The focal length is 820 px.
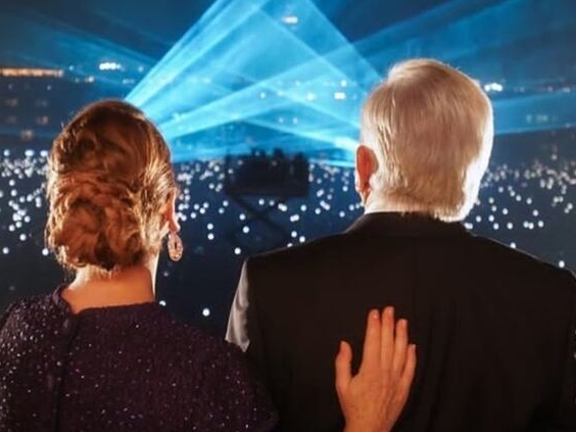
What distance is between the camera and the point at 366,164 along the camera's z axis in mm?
1009

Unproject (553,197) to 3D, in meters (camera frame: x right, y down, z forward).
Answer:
(3.41, -0.24, 10.71)

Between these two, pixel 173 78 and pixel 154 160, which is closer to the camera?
pixel 154 160

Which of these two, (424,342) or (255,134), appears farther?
(255,134)

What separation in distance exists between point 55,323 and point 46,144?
11928 mm

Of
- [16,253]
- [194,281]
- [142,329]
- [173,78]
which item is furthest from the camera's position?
[173,78]

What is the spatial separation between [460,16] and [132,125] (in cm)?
913

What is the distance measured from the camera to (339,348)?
3.20ft

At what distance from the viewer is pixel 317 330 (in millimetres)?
977

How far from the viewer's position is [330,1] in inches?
346

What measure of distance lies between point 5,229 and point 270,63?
388cm

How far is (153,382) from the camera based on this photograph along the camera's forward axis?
0.83 m

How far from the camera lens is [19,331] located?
2.90 feet

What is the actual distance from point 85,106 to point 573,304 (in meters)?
0.61

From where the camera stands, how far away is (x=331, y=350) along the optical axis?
98 centimetres

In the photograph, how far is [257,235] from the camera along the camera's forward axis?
8.74 m

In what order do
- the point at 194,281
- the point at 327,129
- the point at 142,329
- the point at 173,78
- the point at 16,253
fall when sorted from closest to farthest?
the point at 142,329 < the point at 194,281 < the point at 16,253 < the point at 173,78 < the point at 327,129

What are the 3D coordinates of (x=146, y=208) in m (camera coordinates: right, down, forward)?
(-0.15, -0.01, 0.84)

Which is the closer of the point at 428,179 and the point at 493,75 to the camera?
the point at 428,179

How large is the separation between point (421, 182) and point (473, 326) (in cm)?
18

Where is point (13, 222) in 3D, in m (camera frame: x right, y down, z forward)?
(-3.27, 0.07, 9.66)

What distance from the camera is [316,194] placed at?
11.9 meters

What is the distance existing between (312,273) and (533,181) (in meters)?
12.1
